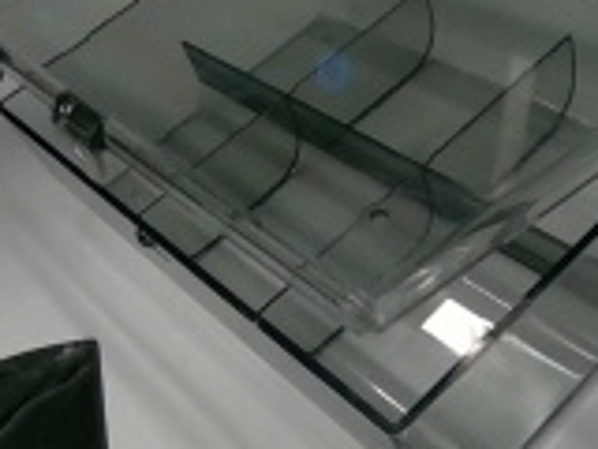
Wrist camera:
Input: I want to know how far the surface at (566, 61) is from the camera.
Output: About 0.221 meters from the camera.
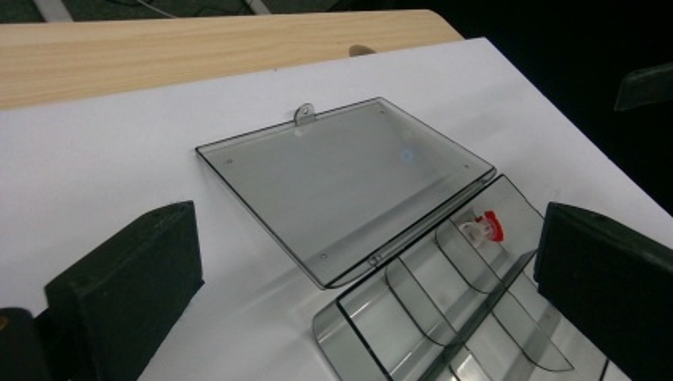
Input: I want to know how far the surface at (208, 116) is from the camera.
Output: About 0.239 meters from the camera.
